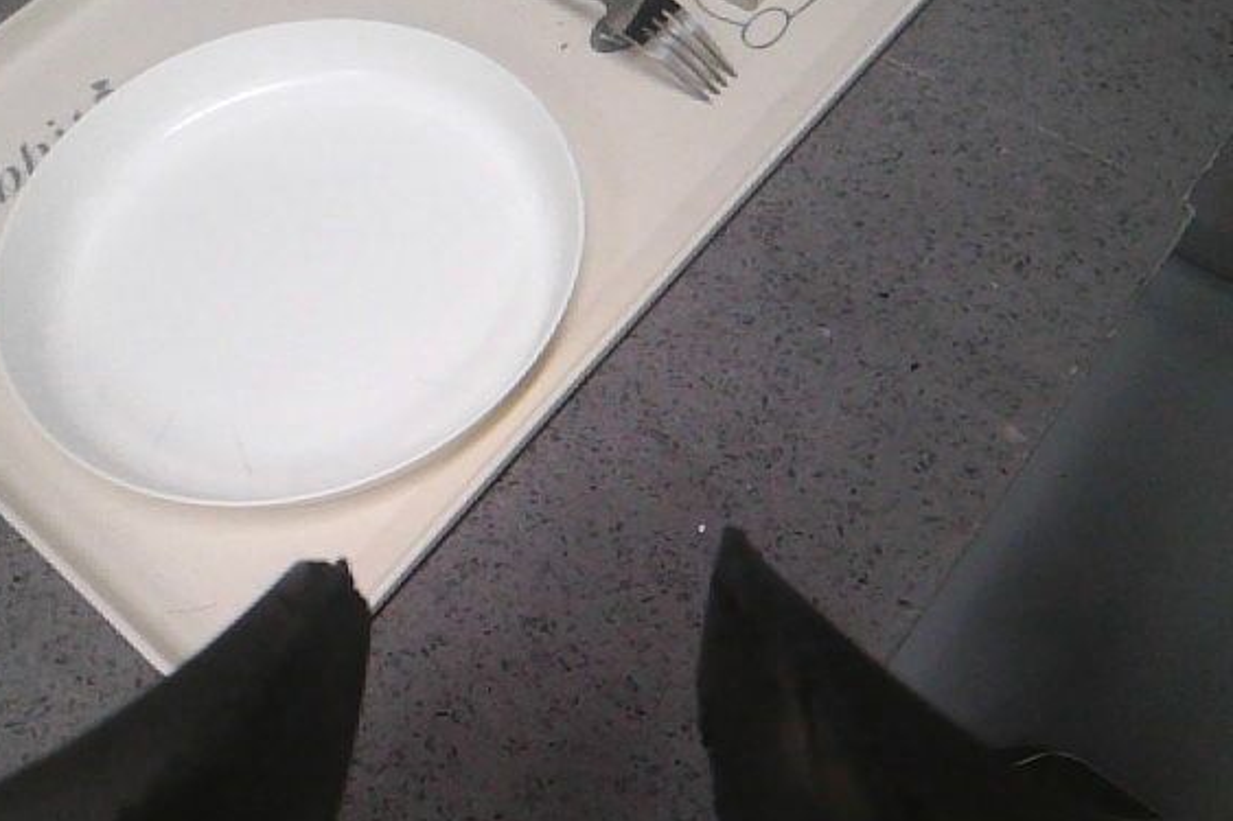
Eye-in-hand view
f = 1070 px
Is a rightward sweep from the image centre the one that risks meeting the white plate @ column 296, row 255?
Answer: no
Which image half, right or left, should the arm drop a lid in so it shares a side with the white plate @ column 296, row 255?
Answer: left
